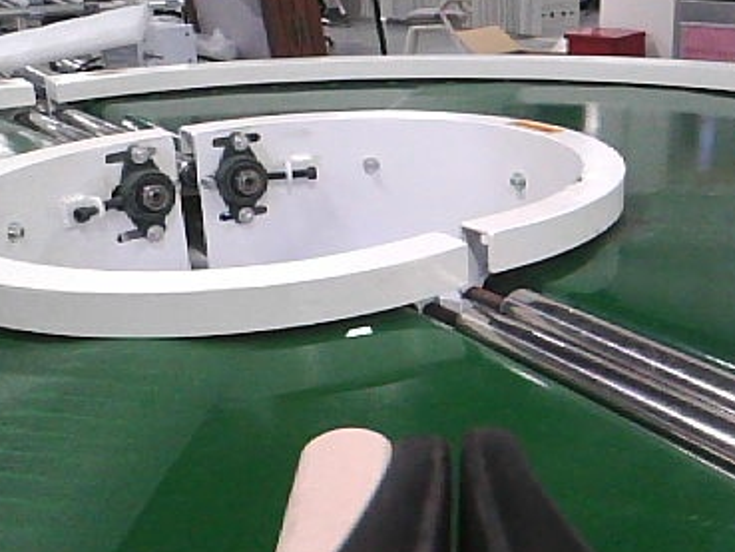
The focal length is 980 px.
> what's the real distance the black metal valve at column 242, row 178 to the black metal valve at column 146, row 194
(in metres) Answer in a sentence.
From the black metal valve at column 242, row 178 to the black metal valve at column 146, row 194 it is 0.116 metres.
